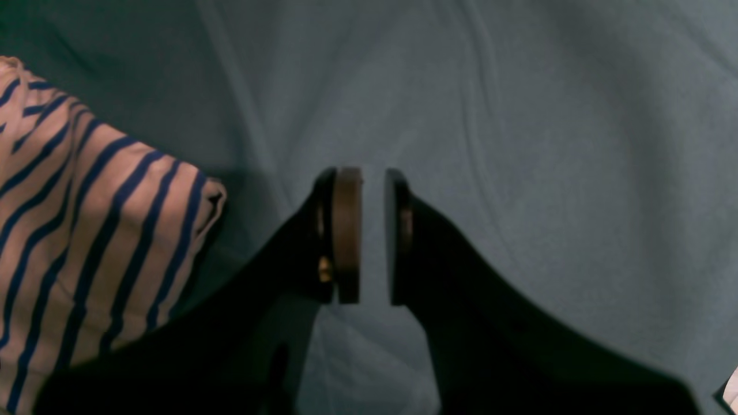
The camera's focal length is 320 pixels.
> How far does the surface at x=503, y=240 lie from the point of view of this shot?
About 0.190 metres.
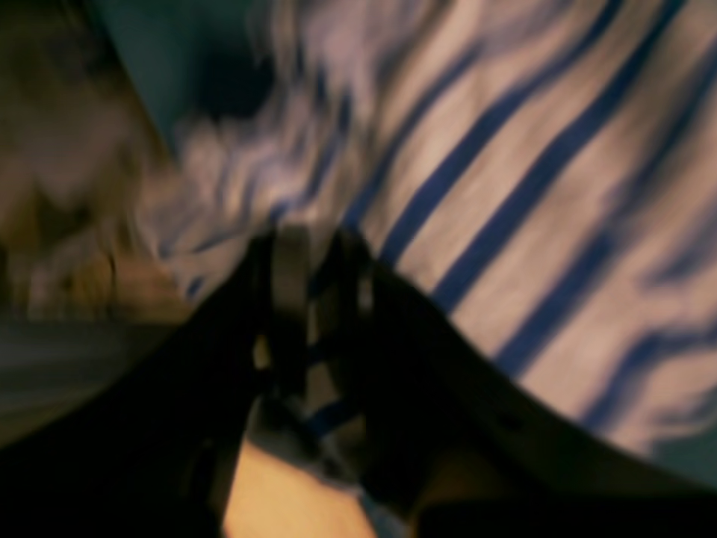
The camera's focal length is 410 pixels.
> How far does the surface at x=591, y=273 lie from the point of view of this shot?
About 0.147 metres.
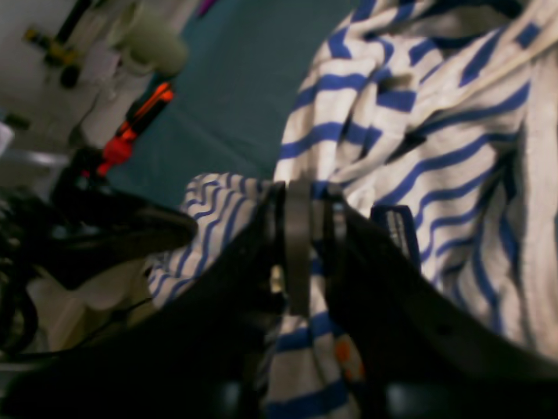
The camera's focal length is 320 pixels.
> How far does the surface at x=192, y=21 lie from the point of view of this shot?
About 0.541 metres.
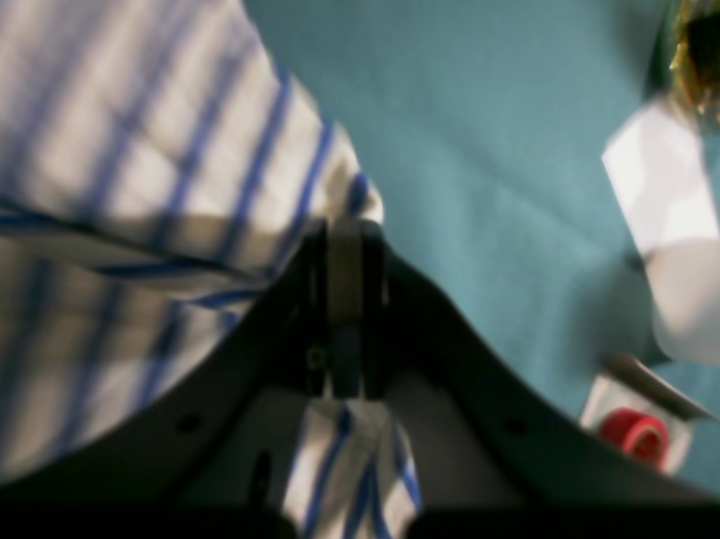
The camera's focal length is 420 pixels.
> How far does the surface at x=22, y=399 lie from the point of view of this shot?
About 0.120 metres.
